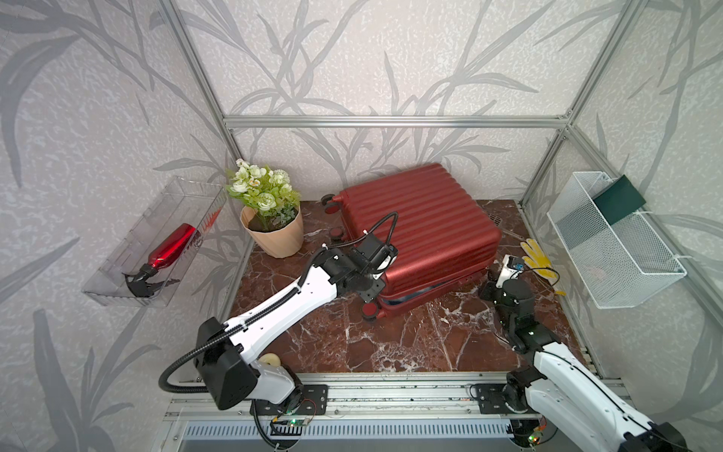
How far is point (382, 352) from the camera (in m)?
0.83
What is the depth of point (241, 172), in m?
0.86
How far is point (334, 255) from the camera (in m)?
0.54
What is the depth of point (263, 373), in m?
0.52
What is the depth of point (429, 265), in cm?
78.6
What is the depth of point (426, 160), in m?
1.12
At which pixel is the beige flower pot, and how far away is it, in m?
(278, 234), 0.912 m
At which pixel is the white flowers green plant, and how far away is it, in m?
(276, 202), 0.870 m
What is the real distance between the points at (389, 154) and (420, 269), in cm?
51.8
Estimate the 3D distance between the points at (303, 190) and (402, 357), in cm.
78.2
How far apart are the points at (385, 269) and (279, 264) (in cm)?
48.5
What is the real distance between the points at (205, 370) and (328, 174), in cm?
85.0
